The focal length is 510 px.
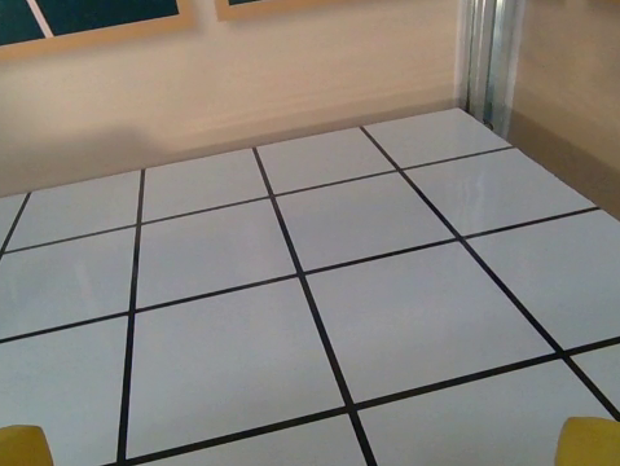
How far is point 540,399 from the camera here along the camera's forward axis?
0.213m

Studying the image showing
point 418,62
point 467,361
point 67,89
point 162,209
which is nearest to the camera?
point 467,361

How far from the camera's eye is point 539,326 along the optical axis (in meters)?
0.248

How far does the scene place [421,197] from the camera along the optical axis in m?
0.362

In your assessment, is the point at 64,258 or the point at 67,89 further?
the point at 67,89

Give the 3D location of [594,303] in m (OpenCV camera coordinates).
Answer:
(0.142, 0.035, 0.258)

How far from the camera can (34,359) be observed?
261mm

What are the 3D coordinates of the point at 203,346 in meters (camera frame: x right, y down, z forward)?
(-0.055, 0.058, 0.258)

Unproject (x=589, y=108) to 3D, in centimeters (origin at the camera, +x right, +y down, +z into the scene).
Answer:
(20.8, -9.3, 39.4)

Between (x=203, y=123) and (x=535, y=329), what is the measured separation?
34.1 centimetres

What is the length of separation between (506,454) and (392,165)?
25.4 centimetres

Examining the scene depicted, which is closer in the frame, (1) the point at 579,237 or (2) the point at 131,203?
(1) the point at 579,237

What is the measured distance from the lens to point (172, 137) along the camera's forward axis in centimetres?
47.4

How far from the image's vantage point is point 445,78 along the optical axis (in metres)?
0.508

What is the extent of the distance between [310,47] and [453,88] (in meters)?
0.151

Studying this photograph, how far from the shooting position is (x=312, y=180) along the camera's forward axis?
0.399m

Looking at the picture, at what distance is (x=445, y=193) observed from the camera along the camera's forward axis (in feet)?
1.188

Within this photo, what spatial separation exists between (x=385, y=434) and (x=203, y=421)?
0.079m

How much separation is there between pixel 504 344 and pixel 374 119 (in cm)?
31.5

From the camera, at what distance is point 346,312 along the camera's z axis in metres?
0.270

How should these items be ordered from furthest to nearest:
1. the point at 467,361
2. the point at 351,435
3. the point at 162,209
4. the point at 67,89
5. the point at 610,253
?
the point at 67,89 > the point at 162,209 > the point at 610,253 > the point at 467,361 > the point at 351,435

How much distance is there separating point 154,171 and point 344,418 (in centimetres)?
30.4

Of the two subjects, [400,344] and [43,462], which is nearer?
[43,462]
